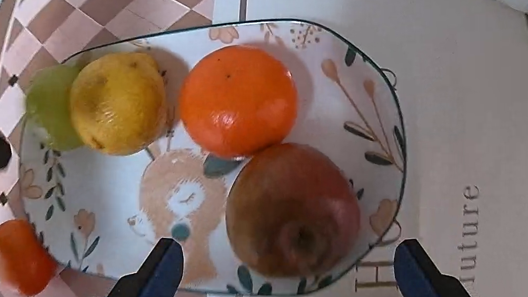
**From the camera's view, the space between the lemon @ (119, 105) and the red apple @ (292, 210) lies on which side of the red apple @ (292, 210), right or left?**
Left

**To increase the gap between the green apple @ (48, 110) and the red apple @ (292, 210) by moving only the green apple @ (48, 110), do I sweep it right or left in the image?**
Left

